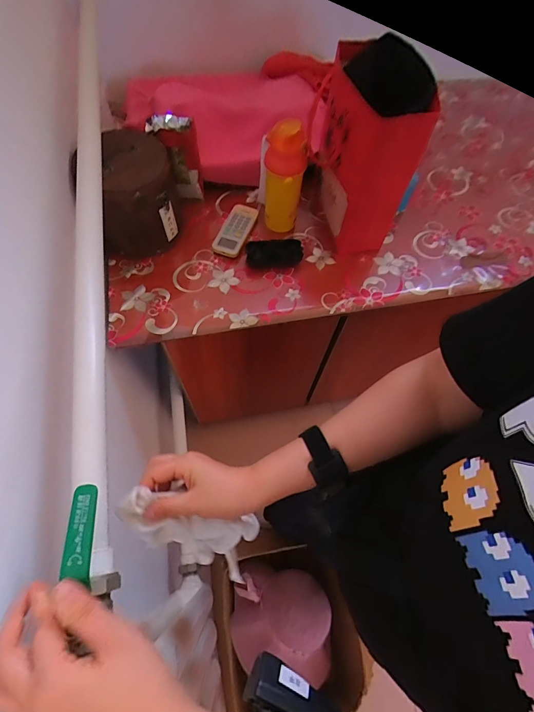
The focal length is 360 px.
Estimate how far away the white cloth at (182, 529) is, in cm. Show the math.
Edges: (122, 501), (253, 540)
Real size ~ 14.3 cm
Size in pixels = sqrt((253 - 122)**2 + (540 - 501)**2) = 137 px
Distance from the camera = focal length * real size / size in pixels = 360 * 14.3 / 137 = 37.6 cm
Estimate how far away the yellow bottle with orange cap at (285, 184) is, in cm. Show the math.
Edges: (286, 119), (285, 234)
Real size ~ 21.4 cm
Size in pixels = sqrt((286 - 285)**2 + (234 - 119)**2) = 115 px
Distance from the camera = focal length * real size / size in pixels = 360 * 21.4 / 115 = 67.0 cm
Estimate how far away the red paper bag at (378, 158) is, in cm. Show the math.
Edges: (390, 33), (362, 254)
Real size ~ 39.9 cm
Size in pixels = sqrt((390 - 362)**2 + (254 - 33)**2) = 223 px
Distance from the camera = focal length * real size / size in pixels = 360 * 39.9 / 223 = 64.4 cm
